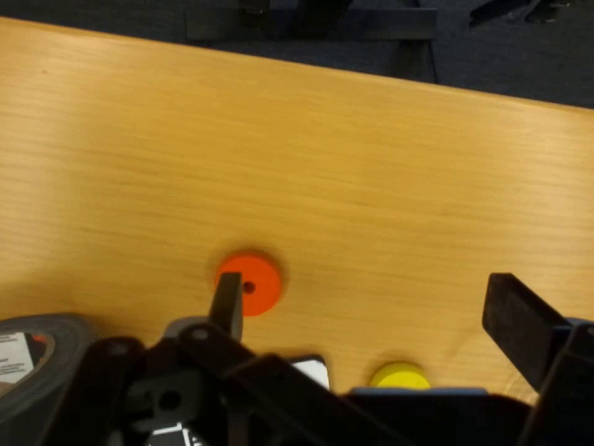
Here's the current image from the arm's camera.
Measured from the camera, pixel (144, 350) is 0.107m away.
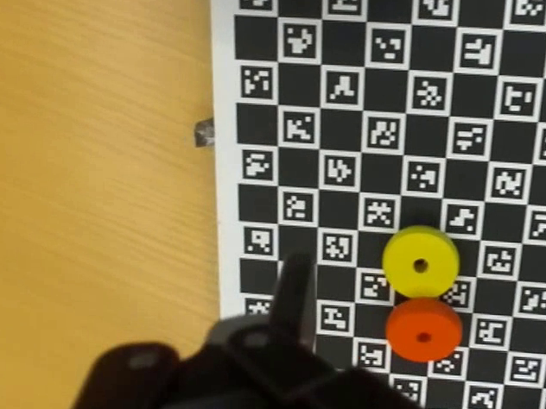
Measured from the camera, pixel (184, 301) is 0.372m away.
